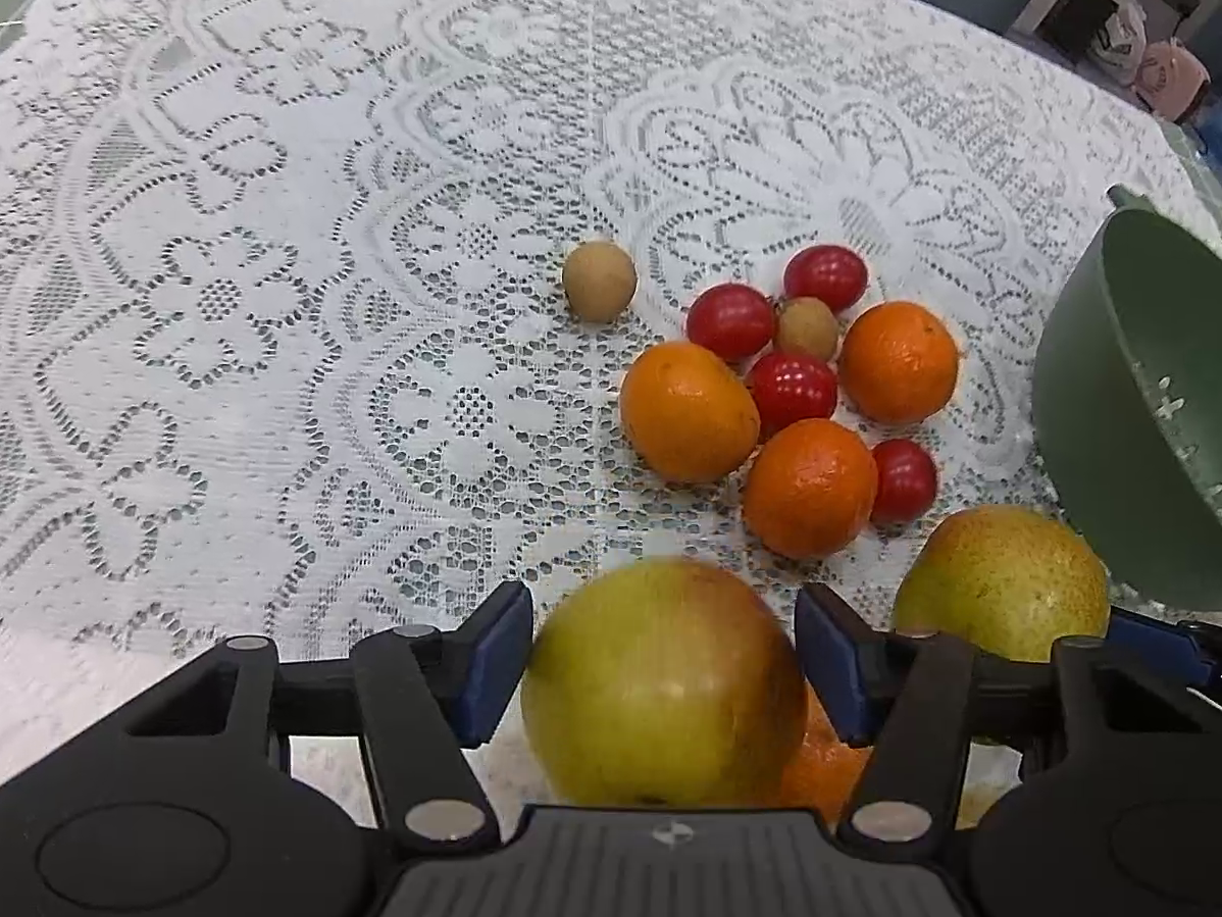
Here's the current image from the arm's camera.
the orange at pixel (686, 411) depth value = 22.1 cm.
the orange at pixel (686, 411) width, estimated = 4.4 cm.
